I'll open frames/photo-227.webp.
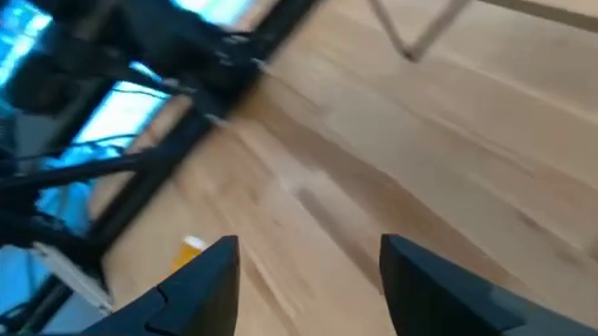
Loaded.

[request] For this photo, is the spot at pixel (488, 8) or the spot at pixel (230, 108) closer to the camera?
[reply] The spot at pixel (488, 8) is closer.
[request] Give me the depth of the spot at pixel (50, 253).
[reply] That's 572 mm.
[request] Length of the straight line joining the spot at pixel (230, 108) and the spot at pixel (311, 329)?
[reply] Estimated: 361 mm.
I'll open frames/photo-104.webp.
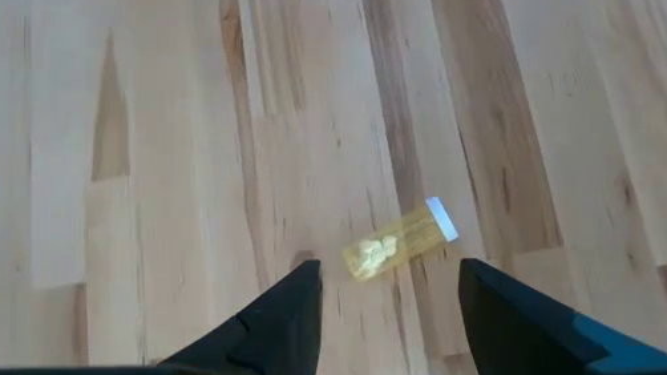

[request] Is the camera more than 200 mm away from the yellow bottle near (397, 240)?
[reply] yes
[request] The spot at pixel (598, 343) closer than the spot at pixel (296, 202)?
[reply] yes
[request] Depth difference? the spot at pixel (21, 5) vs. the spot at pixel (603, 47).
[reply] 113 mm farther.
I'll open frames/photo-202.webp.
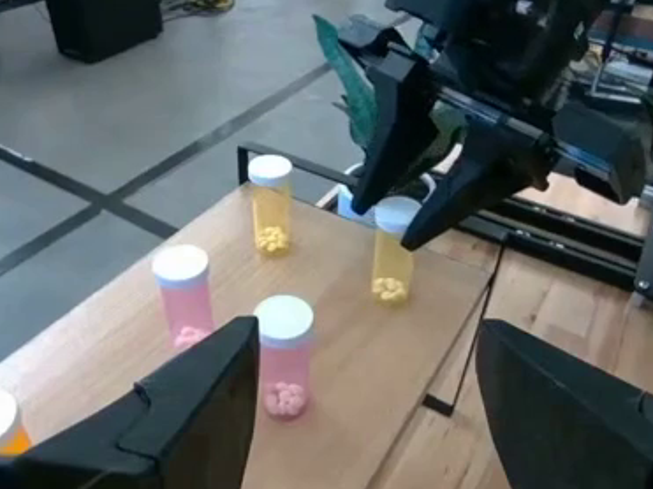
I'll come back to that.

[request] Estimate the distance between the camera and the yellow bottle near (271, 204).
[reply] I'd estimate 364 mm.
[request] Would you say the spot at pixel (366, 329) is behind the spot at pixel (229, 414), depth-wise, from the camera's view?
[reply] yes
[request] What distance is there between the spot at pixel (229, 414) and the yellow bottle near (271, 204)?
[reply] Roughly 287 mm in a straight line.
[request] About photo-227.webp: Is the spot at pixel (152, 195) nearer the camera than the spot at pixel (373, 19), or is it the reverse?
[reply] The spot at pixel (373, 19) is nearer.
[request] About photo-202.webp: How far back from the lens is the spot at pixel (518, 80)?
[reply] That's 309 mm.
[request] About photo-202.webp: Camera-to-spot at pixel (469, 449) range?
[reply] Estimated at 433 mm.
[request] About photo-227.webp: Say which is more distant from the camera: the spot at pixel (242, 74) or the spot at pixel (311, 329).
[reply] The spot at pixel (242, 74), it's more distant.
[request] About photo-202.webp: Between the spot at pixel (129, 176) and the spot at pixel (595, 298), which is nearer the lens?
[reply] The spot at pixel (595, 298), I think.
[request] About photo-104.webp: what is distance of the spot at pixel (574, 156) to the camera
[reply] Around 239 mm.
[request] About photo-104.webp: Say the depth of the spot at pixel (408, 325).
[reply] Roughly 243 mm.
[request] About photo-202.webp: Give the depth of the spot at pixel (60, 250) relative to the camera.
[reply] I'd say 1900 mm.
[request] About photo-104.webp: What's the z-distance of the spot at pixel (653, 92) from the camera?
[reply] Approximately 235 mm.
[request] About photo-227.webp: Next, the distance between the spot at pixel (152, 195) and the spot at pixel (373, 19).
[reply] 424 mm
